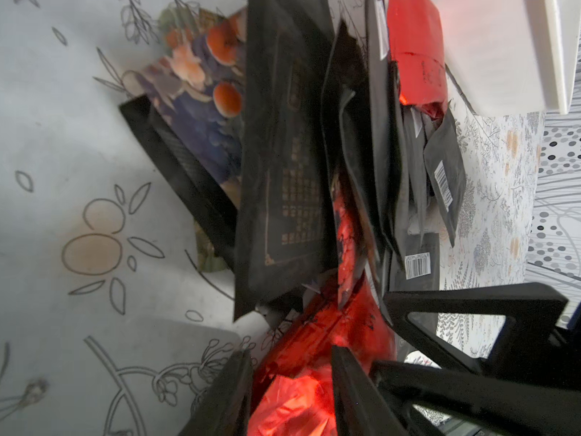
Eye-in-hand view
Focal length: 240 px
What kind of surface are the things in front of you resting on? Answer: A pale surface with a printed plant pattern
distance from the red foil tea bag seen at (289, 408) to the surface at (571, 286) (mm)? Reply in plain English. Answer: In the real scene, the red foil tea bag seen at (289, 408) and the surface at (571, 286) are separated by 757 millimetres, point to point.
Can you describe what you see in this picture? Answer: I see black, red and colorfully patterned packets on a pale surface printed with plant drawings, with black gripper parts at the edge of the view.
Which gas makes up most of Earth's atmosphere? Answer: Nitrogen
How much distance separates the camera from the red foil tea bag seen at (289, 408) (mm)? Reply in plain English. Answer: The camera sees the red foil tea bag seen at (289, 408) at a depth of 99 millimetres.
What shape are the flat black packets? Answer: Roughly rectangular
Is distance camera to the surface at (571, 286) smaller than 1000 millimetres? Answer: yes
